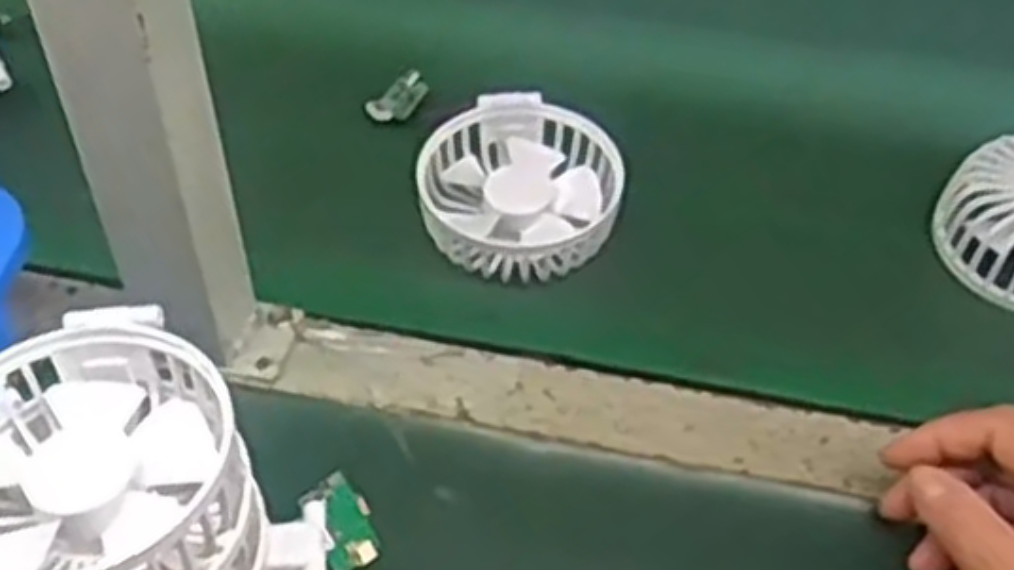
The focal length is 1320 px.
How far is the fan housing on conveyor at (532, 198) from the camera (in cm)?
60.4
